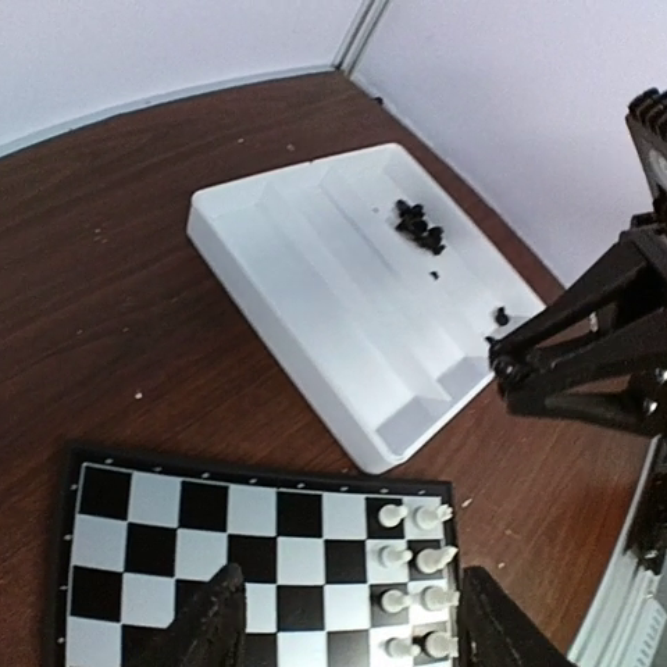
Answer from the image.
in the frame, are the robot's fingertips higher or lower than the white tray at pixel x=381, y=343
Lower
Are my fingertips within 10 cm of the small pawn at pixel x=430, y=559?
No
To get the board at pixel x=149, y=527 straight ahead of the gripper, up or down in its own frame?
down
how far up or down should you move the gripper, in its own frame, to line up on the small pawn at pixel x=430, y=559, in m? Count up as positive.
-0.175
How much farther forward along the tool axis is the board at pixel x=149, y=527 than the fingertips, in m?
0.122
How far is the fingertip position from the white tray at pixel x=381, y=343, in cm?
32.1
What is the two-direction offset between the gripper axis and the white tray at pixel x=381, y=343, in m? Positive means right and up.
[0.024, -0.079]
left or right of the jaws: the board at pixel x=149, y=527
left
